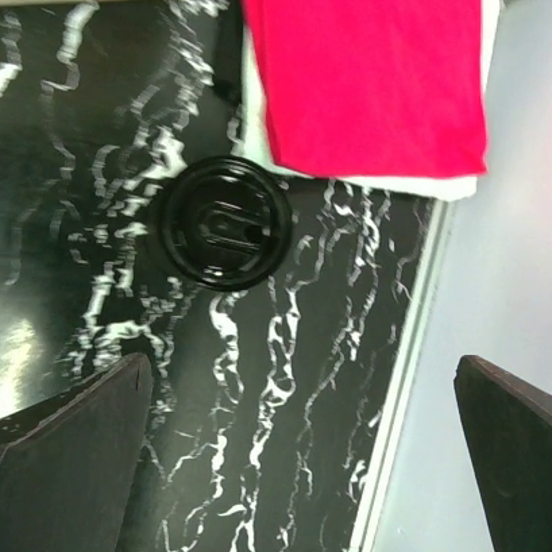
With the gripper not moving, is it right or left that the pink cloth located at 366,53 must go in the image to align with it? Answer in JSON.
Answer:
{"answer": "left"}
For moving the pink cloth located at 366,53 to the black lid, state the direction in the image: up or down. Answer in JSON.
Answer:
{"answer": "down"}
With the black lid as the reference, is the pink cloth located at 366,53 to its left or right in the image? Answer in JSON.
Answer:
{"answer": "right"}
